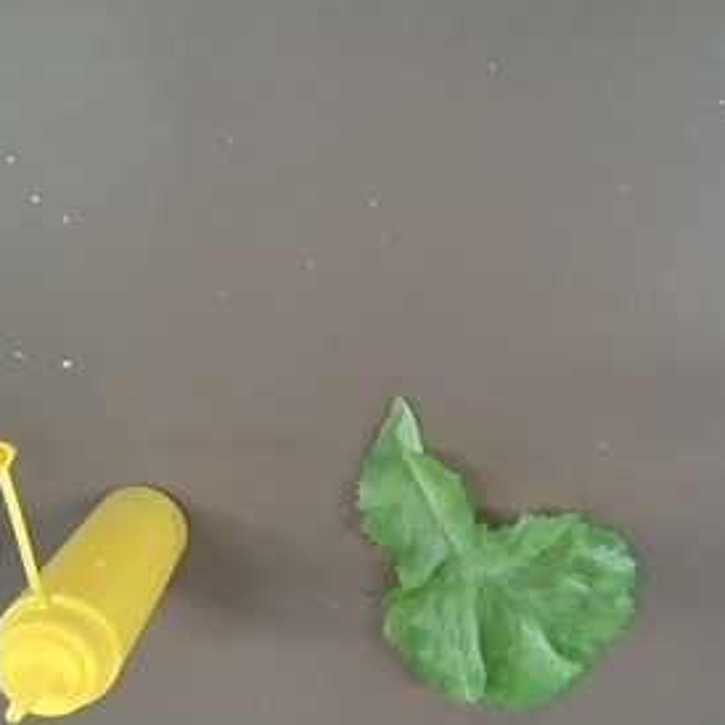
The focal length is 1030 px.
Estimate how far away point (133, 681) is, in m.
0.536
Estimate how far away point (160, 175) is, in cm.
46.5
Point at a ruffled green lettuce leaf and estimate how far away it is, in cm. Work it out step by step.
Pixel: (496, 578)
Edge pixels: (357, 505), (600, 655)
Span in the image = √((600 − 357)² + (655 − 505)²) = 286 px
True span ≈ 14.7 cm
Distance = focal length × true span / span in the image = 1030 × 14.7 / 286 = 52.9 cm
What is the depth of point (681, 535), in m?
0.507
